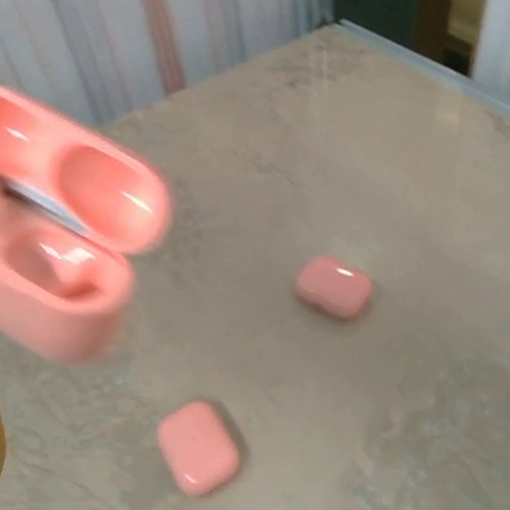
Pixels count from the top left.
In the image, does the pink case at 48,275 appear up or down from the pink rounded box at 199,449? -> up
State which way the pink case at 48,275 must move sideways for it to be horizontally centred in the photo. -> right
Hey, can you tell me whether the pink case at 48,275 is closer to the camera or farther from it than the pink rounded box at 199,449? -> closer
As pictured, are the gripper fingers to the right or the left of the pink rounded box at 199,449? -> right
